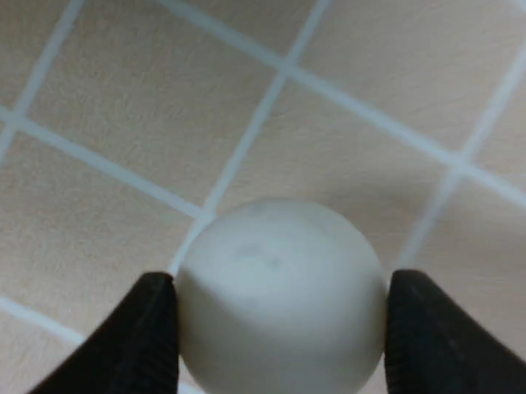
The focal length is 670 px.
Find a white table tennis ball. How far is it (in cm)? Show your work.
Pixel: (281, 285)
Endpoints: (178, 300), (385, 300)
Span in pixels = 385 − 178 = 207 px
Physical span ≈ 3.4 cm
Distance from the camera = focal length × physical span ÷ span in pixels = 670 × 3.4 ÷ 207 = 11.0 cm
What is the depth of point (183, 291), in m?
0.111
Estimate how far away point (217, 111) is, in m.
0.159
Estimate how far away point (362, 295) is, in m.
0.108
